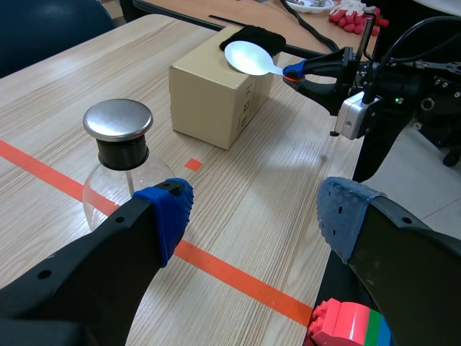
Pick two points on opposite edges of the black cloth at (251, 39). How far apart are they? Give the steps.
True span: about 8.4 cm
Endpoints: (231, 37), (285, 43)
Span in the image = sqrt((285 - 231)^2 + (43 - 37)^2) = 54 px
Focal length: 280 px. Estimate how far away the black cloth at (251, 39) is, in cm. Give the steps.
Depth = focal length * true span / span in the image = 280 * 8.4 / 54 = 43.6 cm
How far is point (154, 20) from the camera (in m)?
0.70
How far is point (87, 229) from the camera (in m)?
0.31
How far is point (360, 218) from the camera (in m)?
0.10
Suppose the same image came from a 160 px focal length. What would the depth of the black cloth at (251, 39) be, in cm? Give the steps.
Depth = focal length * true span / span in the image = 160 * 8.4 / 54 = 24.9 cm
